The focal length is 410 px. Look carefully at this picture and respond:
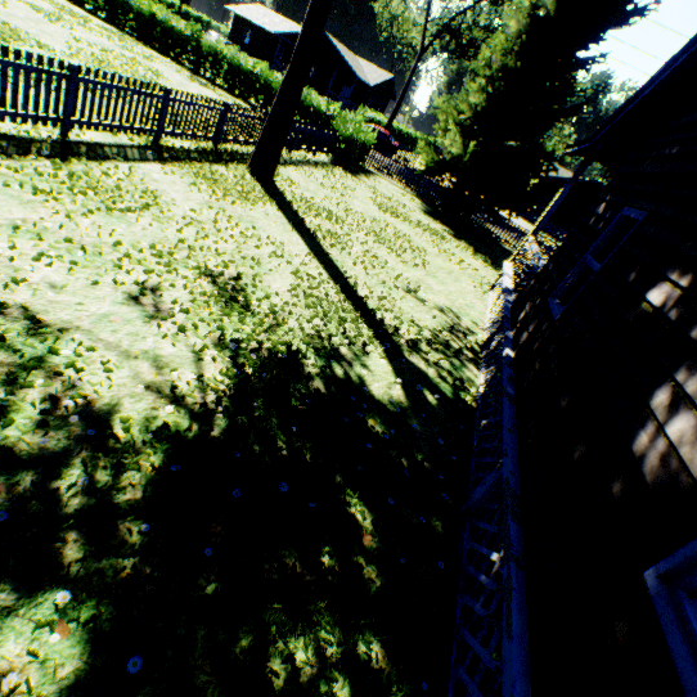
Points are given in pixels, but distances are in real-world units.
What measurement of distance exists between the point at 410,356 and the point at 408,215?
37.8 feet

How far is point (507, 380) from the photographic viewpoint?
5647 millimetres

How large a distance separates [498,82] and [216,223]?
53.8 feet

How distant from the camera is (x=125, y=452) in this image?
11.3 ft

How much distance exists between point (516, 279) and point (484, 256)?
8.05m

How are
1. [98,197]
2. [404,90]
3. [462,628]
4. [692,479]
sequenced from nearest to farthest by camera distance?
[692,479]
[462,628]
[98,197]
[404,90]

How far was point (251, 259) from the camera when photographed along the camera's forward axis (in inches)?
291

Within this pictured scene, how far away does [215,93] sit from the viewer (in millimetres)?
20629

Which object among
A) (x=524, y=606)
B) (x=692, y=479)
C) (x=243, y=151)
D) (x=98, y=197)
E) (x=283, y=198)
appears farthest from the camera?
(x=243, y=151)

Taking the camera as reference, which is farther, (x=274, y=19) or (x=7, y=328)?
(x=274, y=19)

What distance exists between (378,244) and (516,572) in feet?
33.1

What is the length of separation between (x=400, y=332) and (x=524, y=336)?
2.22 m

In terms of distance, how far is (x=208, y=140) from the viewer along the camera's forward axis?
38.4ft

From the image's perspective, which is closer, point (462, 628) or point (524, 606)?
point (524, 606)

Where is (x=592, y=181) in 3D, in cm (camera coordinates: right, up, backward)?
(2514, 1734, -4279)

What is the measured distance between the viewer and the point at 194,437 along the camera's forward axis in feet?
12.8

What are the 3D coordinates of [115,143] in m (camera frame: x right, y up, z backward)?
(-5.27, 4.64, -8.82)

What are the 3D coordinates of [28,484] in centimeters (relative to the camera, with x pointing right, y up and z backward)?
(-232, -98, -294)

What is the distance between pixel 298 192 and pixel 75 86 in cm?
640

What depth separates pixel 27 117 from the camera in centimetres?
700

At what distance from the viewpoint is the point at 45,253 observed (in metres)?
4.85

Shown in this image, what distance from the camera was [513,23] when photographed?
1756cm

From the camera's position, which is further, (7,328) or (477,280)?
(477,280)
